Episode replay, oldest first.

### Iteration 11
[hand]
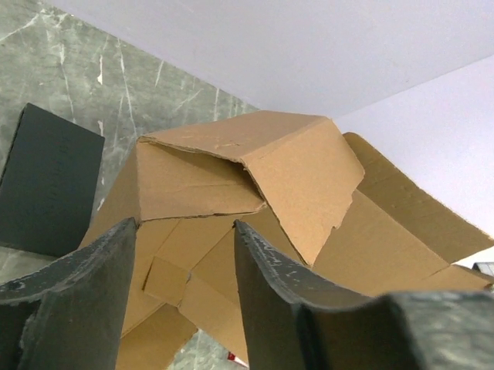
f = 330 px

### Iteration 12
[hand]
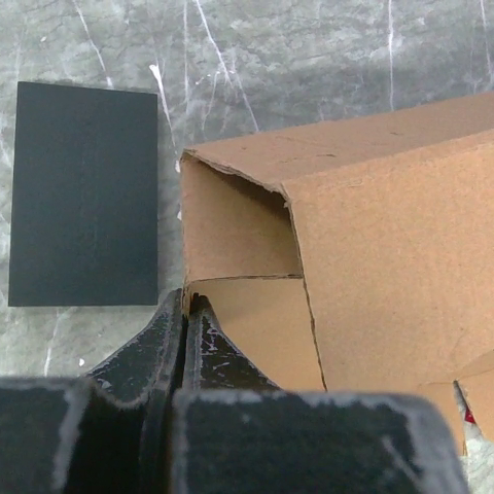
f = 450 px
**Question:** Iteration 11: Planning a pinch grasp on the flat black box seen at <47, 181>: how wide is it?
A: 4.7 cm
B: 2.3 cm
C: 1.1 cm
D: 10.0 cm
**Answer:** D: 10.0 cm

